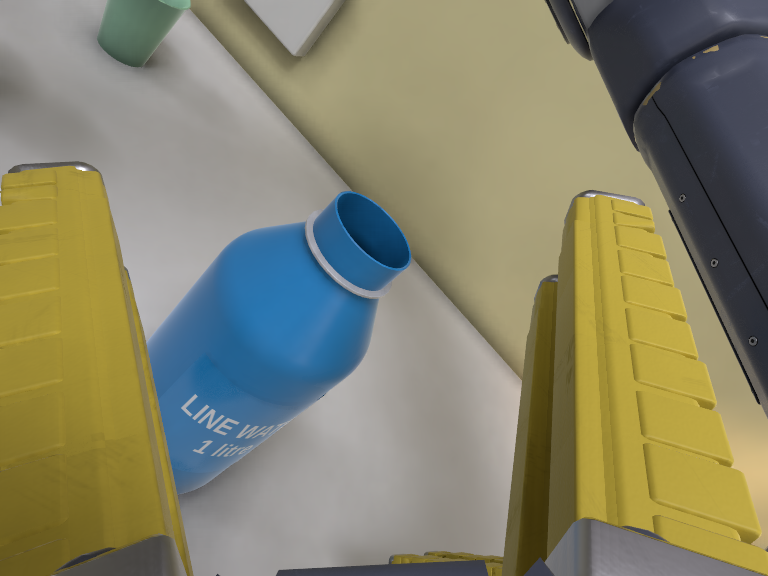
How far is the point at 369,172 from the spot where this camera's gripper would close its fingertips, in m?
0.569

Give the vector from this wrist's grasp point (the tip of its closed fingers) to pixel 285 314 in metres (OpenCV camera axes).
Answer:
(-0.031, 0.024, 0.063)

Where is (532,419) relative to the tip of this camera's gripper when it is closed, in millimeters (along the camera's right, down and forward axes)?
(45, 43, -32)

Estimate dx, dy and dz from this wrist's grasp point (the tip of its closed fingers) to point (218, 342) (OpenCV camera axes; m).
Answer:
(-0.062, 0.037, 0.071)

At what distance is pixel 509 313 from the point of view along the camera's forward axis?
70.0 centimetres

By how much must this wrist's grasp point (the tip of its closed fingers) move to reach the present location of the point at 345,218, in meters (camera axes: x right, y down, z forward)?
(-0.008, -0.020, 0.093)

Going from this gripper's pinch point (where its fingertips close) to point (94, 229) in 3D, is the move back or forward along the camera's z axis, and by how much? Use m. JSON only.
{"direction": "back", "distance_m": 0.044}

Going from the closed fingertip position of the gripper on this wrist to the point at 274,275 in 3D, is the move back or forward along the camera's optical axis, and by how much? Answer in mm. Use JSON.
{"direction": "forward", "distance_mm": 66}

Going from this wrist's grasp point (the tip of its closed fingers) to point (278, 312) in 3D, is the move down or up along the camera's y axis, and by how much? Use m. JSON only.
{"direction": "down", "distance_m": 0.024}

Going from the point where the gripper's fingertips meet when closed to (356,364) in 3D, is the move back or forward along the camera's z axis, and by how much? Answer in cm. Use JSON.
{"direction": "forward", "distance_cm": 9.5}

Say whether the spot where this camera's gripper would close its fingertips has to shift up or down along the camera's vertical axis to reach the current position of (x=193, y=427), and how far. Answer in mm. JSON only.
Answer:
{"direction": "down", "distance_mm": 82}

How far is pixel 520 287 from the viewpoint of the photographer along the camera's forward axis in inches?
26.81

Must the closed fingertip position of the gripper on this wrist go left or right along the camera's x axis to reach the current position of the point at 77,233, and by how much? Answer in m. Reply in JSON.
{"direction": "left", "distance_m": 0.050}

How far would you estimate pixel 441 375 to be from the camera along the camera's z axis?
1.921 feet

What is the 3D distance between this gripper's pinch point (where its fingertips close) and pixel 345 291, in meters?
0.069

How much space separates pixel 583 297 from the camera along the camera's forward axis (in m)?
0.102

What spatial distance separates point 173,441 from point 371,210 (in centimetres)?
15.4

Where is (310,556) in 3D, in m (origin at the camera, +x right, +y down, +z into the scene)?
(-0.050, 0.183, 0.340)

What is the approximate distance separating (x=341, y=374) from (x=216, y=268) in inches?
2.94
